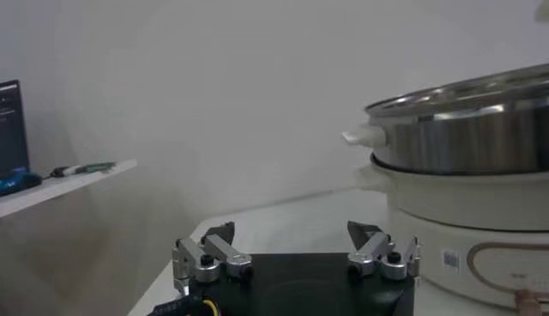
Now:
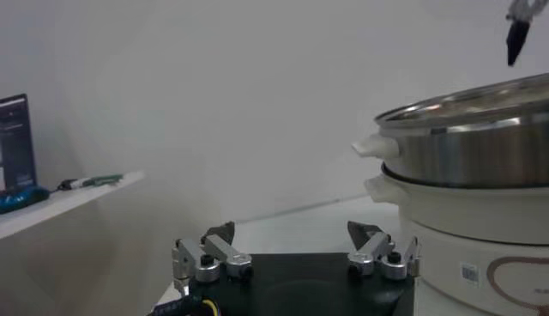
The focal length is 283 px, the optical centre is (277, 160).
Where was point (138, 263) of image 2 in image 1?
[132, 250]
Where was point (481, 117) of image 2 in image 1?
[467, 104]
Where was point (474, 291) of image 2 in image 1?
[456, 277]
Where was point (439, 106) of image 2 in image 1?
[429, 97]
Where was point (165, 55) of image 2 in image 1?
[159, 42]
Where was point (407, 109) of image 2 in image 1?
[397, 100]
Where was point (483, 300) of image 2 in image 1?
[464, 286]
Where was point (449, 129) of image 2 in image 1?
[435, 116]
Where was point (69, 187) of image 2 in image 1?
[62, 174]
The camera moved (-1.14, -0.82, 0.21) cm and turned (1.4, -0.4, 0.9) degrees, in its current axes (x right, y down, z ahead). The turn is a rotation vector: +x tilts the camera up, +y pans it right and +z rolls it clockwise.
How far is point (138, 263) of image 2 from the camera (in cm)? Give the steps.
Same point in image 1: (132, 250)
Lens distortion: small
With the camera's turn undone = (132, 250) rotated by (-1.4, 0.4, -0.9) degrees = (135, 260)
Disparity in x = 135 - 138 = -3 px, too small to triangulate
Depth ≈ 82.4 cm
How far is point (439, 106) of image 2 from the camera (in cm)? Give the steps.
Same point in image 1: (429, 97)
Lens distortion: small
With the camera's turn undone = (429, 97) rotated by (-1.4, 0.4, -0.9) degrees = (430, 102)
Disparity in x = 430 - 439 = -9 px, too small to triangulate
Depth ≈ 46.8 cm
